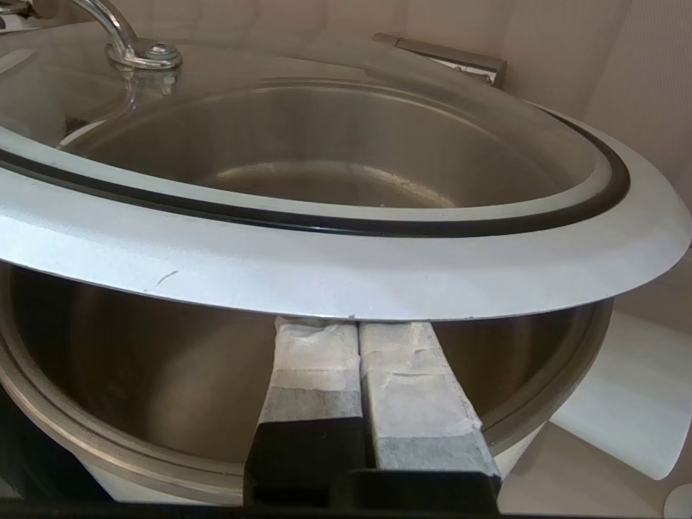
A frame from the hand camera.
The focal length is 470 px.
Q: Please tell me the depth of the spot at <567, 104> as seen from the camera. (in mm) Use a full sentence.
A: The estimated depth of the spot at <567, 104> from the camera is 362 millimetres.
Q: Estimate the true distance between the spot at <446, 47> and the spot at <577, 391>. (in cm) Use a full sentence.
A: The vector from the spot at <446, 47> to the spot at <577, 391> has a length of 29.0 centimetres.
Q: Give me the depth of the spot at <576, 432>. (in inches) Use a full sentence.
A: Seen from the camera, the spot at <576, 432> lies at a depth of 8.1 inches.
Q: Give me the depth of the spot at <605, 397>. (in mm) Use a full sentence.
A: The spot at <605, 397> appears at a camera distance of 196 millimetres.
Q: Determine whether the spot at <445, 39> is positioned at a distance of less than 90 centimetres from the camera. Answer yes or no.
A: yes
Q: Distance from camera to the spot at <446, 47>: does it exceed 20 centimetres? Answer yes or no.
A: yes
